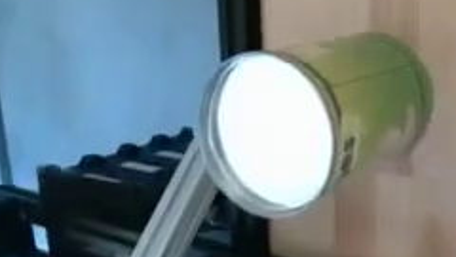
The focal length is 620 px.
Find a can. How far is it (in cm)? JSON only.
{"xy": [318, 107], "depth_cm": 23.1}
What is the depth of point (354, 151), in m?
0.247
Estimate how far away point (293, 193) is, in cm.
24.8
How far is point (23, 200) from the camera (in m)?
0.529
